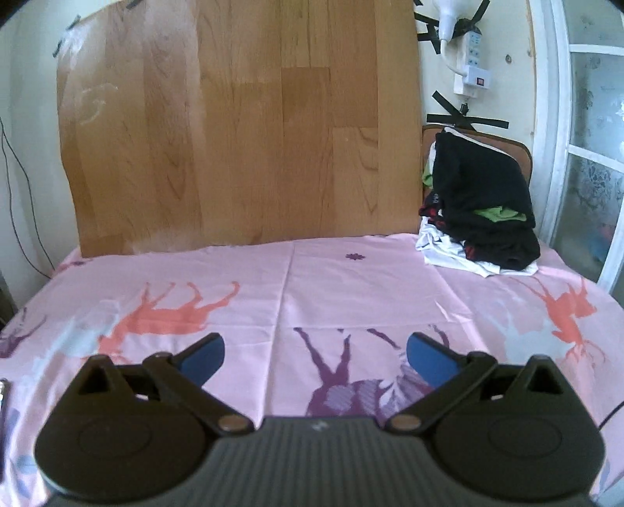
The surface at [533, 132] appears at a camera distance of 52.8 centimetres.
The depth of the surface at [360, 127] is 49.3 centimetres.
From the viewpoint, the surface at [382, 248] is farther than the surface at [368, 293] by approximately 12.7 centimetres.
